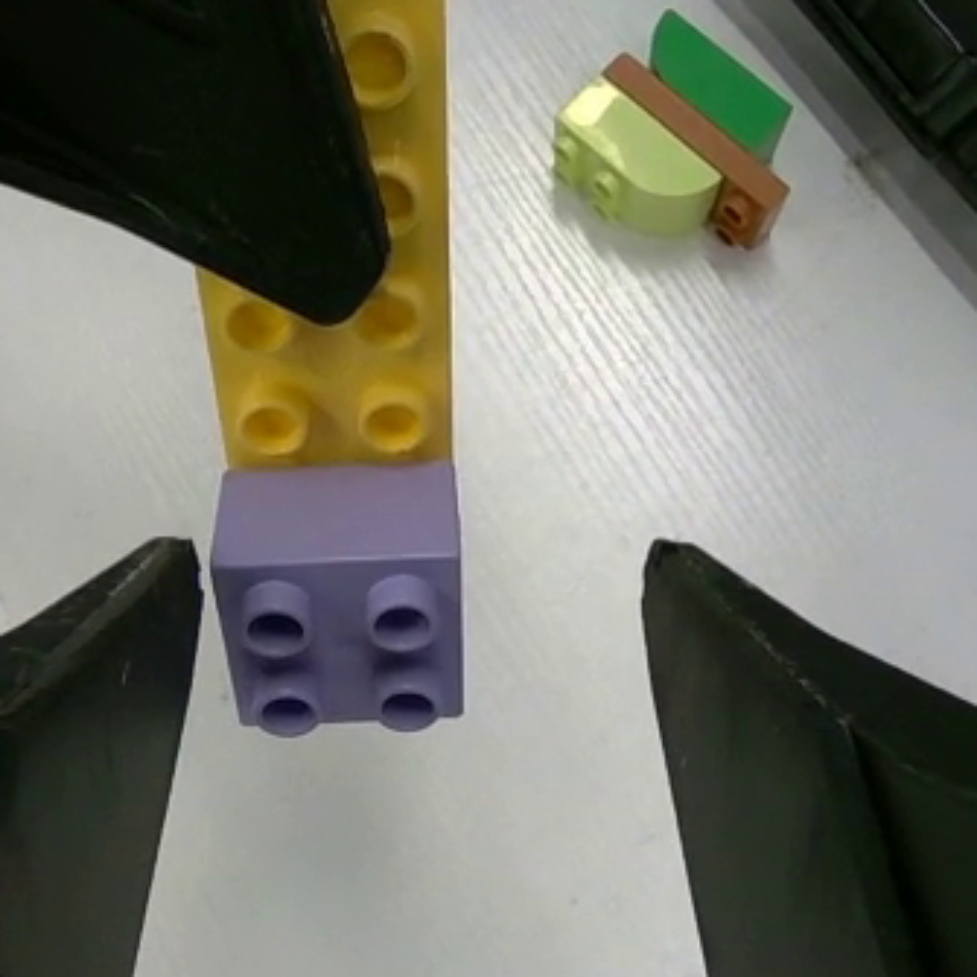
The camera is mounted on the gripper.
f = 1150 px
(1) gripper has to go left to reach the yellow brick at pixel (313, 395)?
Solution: yes
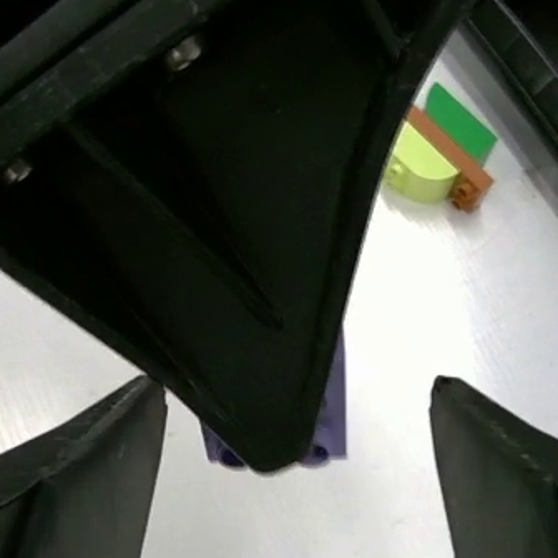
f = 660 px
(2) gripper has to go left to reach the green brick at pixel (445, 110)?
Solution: no
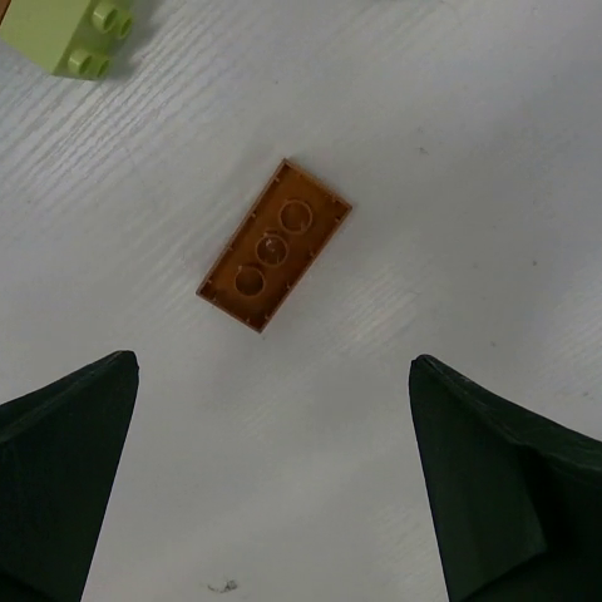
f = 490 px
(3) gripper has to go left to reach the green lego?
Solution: yes
